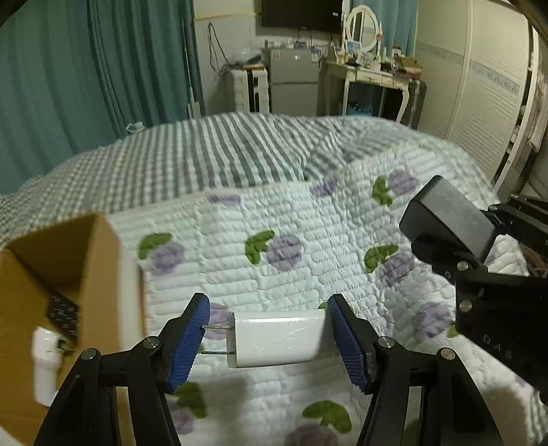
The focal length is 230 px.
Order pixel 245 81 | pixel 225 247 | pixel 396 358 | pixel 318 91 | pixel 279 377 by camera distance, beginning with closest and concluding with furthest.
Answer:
1. pixel 396 358
2. pixel 279 377
3. pixel 225 247
4. pixel 245 81
5. pixel 318 91

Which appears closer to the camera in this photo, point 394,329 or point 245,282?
point 394,329

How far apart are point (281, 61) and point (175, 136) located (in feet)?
4.883

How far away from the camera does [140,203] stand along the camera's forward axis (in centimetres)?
29.0

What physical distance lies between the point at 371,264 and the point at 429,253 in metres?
0.138

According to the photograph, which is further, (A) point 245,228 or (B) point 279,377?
(A) point 245,228

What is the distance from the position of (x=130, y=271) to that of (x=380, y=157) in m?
0.359

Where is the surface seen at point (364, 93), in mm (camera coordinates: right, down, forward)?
(932, -1348, 1949)

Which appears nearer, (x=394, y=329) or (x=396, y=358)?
(x=396, y=358)

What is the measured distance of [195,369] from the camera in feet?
0.587

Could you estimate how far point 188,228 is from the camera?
0.885ft

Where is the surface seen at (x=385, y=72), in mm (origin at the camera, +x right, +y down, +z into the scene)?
(1008, -1367, 1545)

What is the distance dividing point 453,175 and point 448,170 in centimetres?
1.2

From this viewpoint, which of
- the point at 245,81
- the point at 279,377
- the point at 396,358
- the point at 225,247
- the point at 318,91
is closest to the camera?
the point at 396,358

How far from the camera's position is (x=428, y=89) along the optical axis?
1.638 m

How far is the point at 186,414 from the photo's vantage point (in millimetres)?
144

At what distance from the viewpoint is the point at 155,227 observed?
26.8 cm

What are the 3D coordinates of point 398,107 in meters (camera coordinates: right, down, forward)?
(1.272, -1.201, 1.875)

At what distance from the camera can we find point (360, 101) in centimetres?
196.4

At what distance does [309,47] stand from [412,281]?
190.6cm

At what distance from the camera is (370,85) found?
1.908 meters

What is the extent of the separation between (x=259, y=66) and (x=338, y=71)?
2.320 ft

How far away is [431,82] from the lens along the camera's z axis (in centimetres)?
155.8
